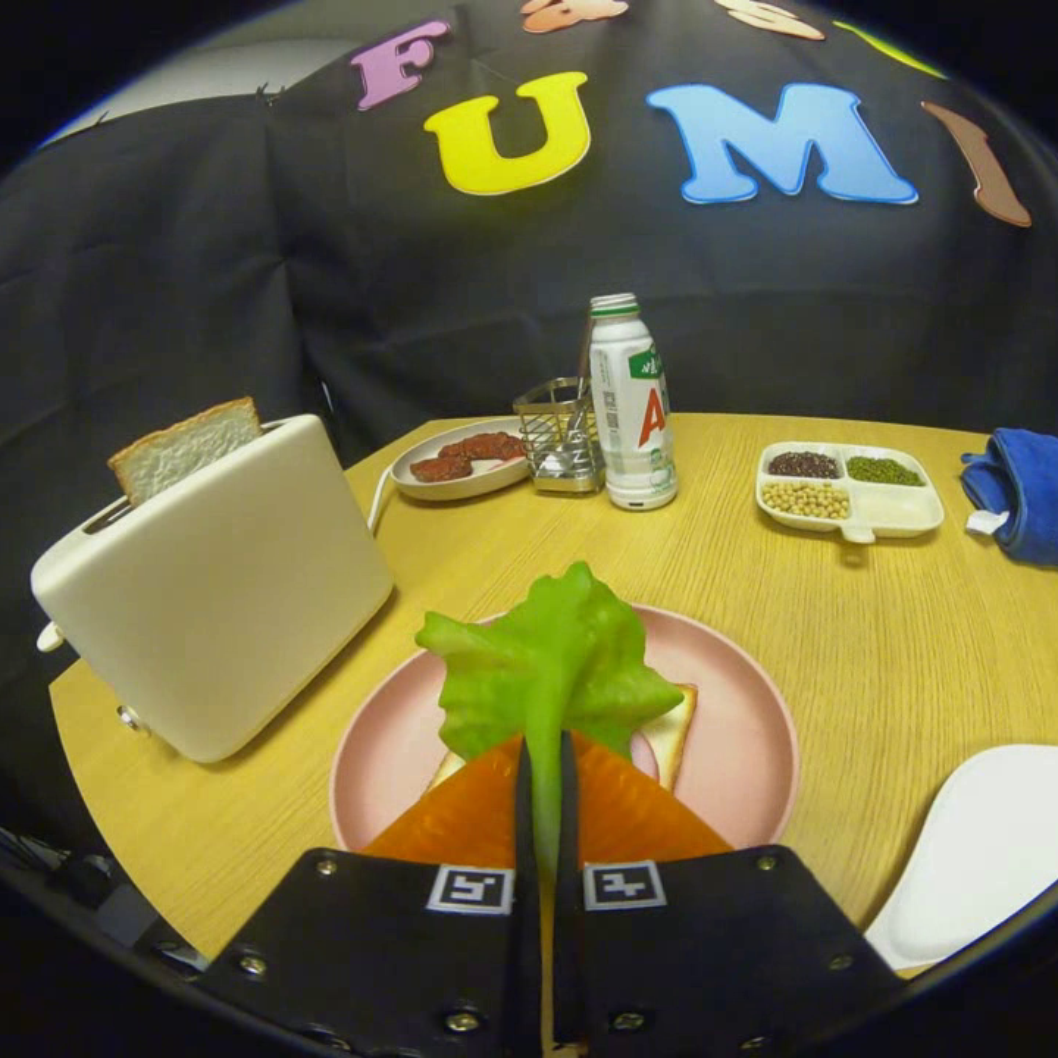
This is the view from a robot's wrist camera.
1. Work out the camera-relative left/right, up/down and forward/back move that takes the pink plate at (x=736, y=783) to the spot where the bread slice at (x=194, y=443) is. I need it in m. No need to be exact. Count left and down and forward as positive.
[0.30, -0.19, 0.06]
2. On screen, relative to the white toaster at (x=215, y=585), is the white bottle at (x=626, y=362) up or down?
up
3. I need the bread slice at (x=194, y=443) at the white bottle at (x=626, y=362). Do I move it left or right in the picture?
right
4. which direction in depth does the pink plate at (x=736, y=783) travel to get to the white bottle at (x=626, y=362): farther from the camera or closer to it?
farther
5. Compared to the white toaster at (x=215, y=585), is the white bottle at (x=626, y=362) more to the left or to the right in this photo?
right
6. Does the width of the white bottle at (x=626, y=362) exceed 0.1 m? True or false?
False
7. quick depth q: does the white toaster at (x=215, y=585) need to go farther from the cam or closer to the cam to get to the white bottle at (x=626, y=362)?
farther
